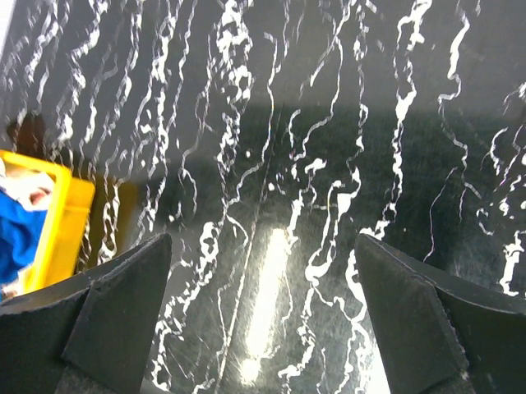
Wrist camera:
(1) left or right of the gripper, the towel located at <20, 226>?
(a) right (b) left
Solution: (b) left
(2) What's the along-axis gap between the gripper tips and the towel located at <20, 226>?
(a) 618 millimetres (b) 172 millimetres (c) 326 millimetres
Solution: (b) 172 millimetres
